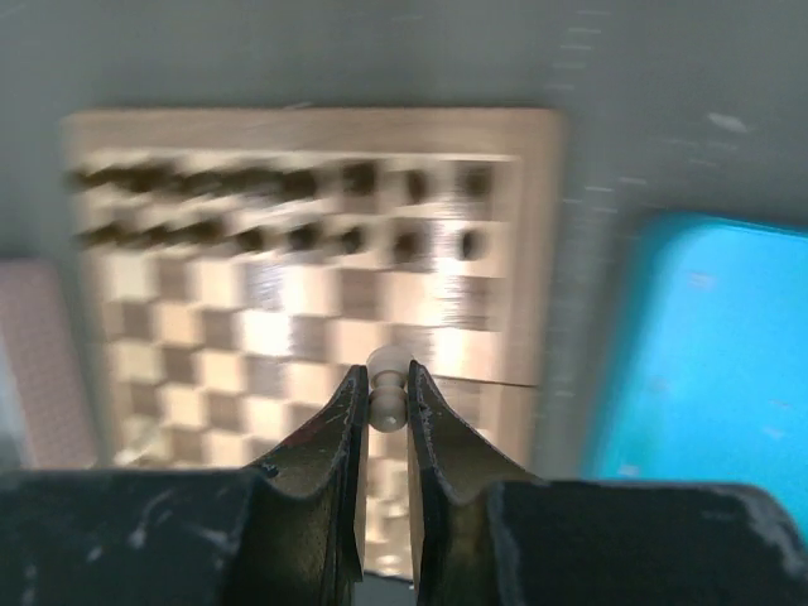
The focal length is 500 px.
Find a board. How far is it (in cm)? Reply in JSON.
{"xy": [265, 245], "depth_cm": 28.5}
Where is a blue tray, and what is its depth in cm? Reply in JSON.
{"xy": [702, 400], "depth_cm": 27.3}
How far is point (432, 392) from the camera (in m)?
0.118
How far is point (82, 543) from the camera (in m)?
0.031
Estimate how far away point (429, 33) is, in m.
0.262
